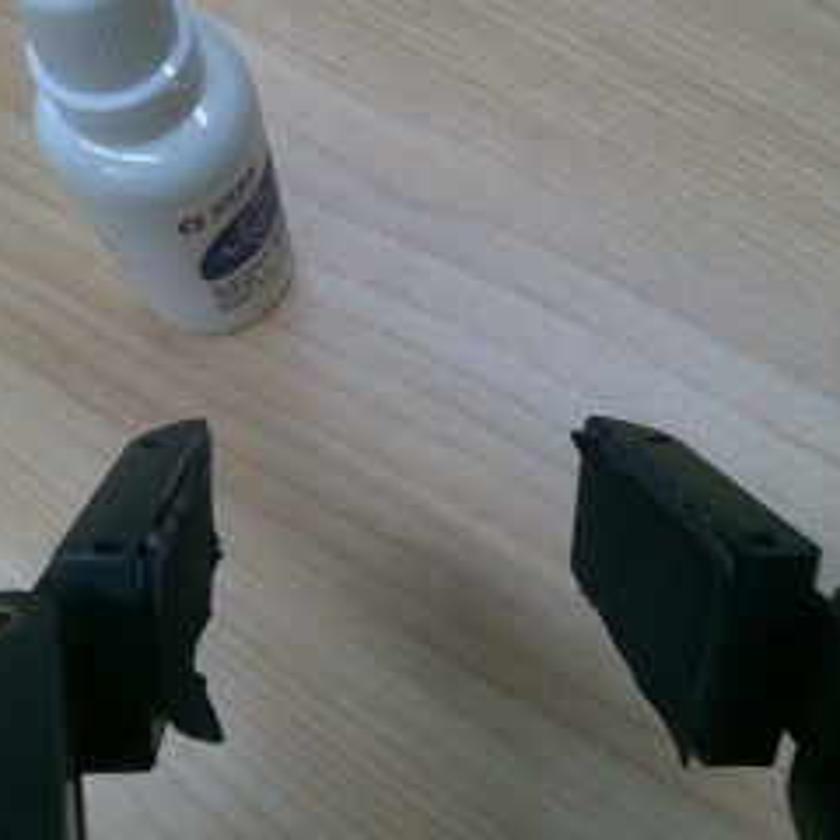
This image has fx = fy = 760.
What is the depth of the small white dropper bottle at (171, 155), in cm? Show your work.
Physical span ~ 2.9 cm
Opposite edges: (60, 180), (265, 135)
Span in pixels = sqrt((265 - 60)**2 + (180 - 135)**2) = 210 px
Distance from the camera = focal length * physical span / span in pixels = 760 * 2.9 / 210 = 10.5 cm
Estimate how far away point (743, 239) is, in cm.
14.5
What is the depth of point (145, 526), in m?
0.07
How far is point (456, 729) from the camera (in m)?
0.13
